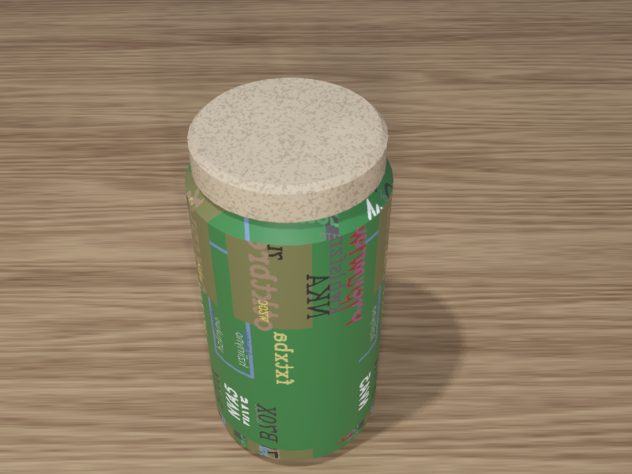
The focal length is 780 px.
Query: Along its longest axis, how long is the jar (millimeters)? Roughly is fine. Format: JSON
Result: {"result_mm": 155}
Query: I'm about to grab the jar. How wide is it (millimeters)? Roughly is fine. Format: JSON
Result: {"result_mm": 67}
Query: The jar — depth (millimeters)? Roughly is fine. Format: JSON
Result: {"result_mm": 246}
